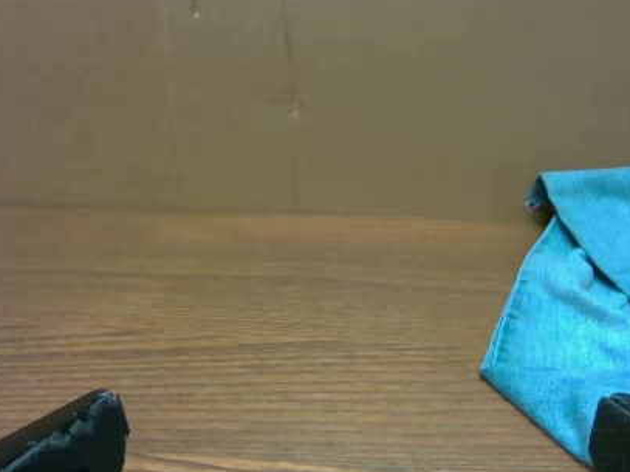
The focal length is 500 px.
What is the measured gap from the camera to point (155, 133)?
2.057ft

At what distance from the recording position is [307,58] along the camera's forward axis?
22.09 inches

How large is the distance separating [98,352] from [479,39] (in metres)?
0.476

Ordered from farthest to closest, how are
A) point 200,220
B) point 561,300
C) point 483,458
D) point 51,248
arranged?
point 200,220
point 51,248
point 561,300
point 483,458

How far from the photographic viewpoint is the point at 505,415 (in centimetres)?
32.7

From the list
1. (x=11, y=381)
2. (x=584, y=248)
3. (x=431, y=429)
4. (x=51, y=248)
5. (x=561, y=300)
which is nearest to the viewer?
(x=431, y=429)

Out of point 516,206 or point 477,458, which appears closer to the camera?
point 477,458

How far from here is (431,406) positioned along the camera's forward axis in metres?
0.339

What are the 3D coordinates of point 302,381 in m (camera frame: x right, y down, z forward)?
(-0.008, 0.106, 0.369)

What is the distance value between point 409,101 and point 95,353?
1.328ft

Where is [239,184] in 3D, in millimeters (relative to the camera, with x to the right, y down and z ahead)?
(-94, -64, 644)

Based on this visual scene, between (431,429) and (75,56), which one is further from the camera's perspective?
(75,56)

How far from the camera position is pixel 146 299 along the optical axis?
47.7 cm

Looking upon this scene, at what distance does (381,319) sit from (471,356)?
0.083 m

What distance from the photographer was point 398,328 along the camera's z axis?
41.9 cm

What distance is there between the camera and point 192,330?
431mm

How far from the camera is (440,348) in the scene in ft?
1.291

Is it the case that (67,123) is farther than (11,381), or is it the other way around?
(67,123)

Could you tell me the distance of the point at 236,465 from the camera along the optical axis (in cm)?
30.7

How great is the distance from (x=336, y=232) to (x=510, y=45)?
28.2cm

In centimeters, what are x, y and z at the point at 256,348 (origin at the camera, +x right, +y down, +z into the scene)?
(-4.6, 9.0, 40.5)

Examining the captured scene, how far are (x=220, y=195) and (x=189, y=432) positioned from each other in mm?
371

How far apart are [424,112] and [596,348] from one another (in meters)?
0.319
